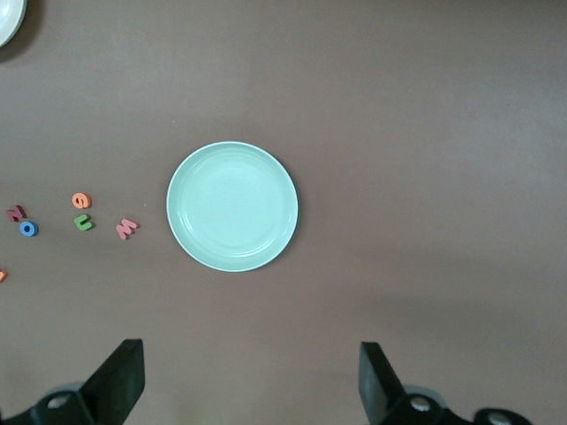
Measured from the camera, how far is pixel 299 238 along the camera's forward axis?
22.81 inches

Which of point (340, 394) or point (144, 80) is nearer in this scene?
point (144, 80)

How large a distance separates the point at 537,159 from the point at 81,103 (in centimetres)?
68.9

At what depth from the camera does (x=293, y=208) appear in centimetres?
55.2

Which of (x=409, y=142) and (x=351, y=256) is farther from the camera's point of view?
(x=351, y=256)

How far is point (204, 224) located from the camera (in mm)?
579

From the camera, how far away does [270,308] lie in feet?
1.981

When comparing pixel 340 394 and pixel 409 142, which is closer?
pixel 409 142

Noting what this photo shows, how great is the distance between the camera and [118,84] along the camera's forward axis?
21.84 inches

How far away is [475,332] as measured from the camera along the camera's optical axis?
1.930ft

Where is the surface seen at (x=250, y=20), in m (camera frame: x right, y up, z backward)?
(-0.047, 0.275, -0.527)

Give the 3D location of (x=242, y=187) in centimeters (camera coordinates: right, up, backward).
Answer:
(-6.3, 3.8, -56.4)

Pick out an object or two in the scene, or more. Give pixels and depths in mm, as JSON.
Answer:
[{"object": "green plate", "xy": [231, 206], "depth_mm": 571}]

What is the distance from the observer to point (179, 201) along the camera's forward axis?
56.6cm

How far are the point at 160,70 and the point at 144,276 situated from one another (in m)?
0.328

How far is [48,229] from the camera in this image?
23.79 inches

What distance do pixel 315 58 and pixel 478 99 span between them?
24.0 centimetres

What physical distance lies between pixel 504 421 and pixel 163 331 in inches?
24.05
